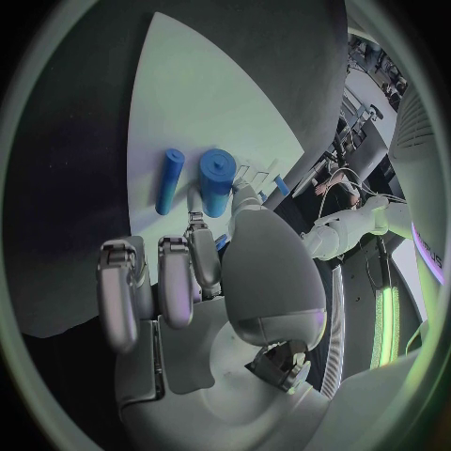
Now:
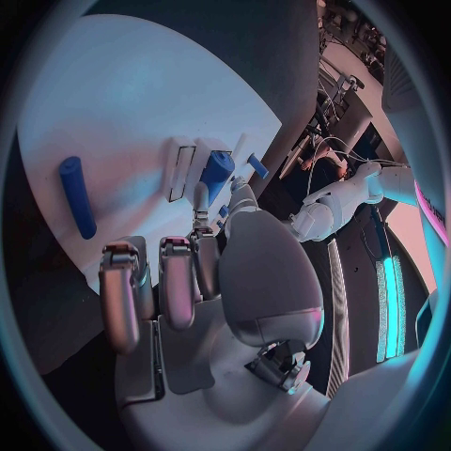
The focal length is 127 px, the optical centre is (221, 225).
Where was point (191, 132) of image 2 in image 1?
[246, 154]
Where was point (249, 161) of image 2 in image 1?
[275, 180]
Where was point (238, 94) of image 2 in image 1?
[279, 131]
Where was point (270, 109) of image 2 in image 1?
[297, 141]
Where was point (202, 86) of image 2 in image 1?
[261, 125]
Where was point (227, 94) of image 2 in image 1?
[273, 131]
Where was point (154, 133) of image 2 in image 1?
[226, 151]
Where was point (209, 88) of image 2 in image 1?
[265, 127]
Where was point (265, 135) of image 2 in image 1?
[290, 161]
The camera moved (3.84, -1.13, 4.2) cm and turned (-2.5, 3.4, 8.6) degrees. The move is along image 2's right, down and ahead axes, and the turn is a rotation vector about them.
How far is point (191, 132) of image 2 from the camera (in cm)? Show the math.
Match in image 1: (246, 154)
Lens distortion: too large to triangulate
Estimated depth ≈ 10.3 cm
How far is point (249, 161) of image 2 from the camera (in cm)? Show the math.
Match in image 1: (275, 180)
Lens distortion: too large to triangulate
Estimated depth ≈ 22.5 cm
